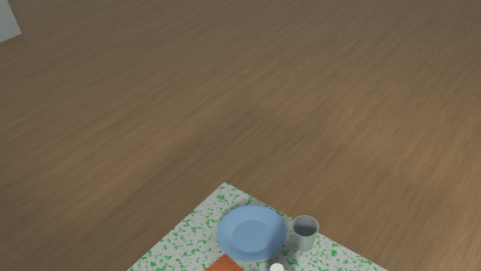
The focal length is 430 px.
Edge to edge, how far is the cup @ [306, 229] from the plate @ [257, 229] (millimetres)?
About 20 mm.

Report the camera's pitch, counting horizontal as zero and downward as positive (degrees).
About 40°.

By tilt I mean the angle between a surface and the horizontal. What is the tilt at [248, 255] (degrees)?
About 23°.

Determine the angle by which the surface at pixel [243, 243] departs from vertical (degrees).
About 90°.

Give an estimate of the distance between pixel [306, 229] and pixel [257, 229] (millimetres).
About 139 mm.

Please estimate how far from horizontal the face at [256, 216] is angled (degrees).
About 22°.

